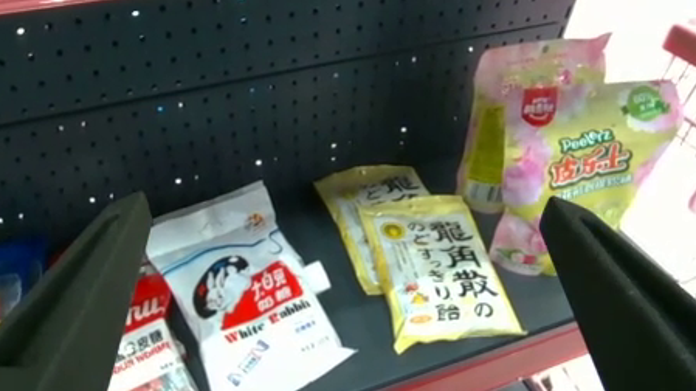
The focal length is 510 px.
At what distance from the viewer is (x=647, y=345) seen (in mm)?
89

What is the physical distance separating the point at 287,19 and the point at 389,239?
0.253 meters

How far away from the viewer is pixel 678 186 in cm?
62.0

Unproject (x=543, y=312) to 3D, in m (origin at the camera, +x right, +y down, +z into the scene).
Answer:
(0.203, 0.123, 0.537)

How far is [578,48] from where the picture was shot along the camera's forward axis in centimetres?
57.4

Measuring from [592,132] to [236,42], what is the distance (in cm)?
35.6

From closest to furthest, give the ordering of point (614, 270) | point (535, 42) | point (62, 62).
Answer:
point (614, 270)
point (62, 62)
point (535, 42)

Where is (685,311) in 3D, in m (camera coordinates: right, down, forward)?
(0.059, 0.021, 0.092)

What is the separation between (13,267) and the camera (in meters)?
0.502

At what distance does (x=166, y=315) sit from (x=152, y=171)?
180 millimetres

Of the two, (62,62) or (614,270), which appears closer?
(614,270)

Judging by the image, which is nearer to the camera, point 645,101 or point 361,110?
point 645,101

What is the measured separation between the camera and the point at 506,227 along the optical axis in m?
0.552

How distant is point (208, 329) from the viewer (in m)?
0.451

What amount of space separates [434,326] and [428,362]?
35 mm

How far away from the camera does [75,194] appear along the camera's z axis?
530 mm

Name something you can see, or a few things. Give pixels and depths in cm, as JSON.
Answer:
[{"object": "snack bags", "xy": [436, 266], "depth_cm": 54.2}]

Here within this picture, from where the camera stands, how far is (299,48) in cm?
54.4
